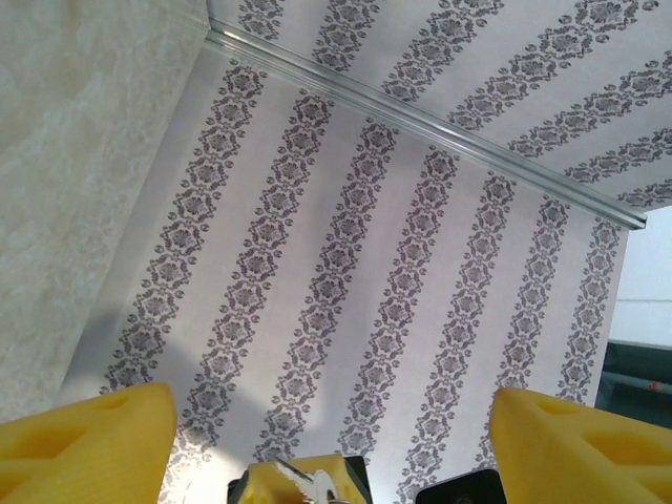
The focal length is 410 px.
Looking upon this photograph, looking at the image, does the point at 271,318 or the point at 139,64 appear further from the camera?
the point at 271,318

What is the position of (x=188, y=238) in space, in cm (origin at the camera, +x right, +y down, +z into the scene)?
(-23.7, -2.8, 69.7)

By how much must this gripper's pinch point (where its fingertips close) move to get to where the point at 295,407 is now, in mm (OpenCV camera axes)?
(-59, 229, 619)

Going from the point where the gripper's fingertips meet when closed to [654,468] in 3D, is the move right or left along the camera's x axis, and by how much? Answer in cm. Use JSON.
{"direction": "right", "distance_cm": 4.7}

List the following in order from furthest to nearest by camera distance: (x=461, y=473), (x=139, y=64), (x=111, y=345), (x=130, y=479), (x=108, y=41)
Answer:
(x=461, y=473) > (x=111, y=345) > (x=139, y=64) > (x=108, y=41) > (x=130, y=479)

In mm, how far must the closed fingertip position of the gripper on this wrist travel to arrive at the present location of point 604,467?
52

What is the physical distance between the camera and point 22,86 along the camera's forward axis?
11.04 inches

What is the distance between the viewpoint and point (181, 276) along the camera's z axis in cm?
68.9

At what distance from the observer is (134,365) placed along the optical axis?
661 millimetres

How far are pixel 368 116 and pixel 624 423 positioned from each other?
773mm

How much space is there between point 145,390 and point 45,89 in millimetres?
320

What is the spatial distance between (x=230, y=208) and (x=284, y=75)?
26.4 cm

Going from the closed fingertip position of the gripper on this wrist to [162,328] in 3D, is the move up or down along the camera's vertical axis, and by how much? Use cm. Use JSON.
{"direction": "down", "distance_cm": 8.5}

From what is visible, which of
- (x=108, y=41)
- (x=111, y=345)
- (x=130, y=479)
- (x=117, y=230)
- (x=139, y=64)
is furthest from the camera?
(x=111, y=345)

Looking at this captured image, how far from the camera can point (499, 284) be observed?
2.685ft

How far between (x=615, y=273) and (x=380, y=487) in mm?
663

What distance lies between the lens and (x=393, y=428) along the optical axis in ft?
2.460

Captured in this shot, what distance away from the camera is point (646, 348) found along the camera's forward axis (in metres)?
2.014

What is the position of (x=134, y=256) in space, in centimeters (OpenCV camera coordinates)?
(-31.8, 0.2, 67.4)

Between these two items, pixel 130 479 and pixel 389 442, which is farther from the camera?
pixel 389 442

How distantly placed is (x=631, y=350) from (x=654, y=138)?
1854mm

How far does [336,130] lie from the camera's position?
0.771 meters

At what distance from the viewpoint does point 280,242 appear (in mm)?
732

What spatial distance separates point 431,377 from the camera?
77.3 centimetres

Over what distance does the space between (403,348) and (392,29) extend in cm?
53.1

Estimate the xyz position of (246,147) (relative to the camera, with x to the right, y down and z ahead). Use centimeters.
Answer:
(-14.7, -19.1, 73.2)

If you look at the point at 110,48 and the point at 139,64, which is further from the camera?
the point at 139,64
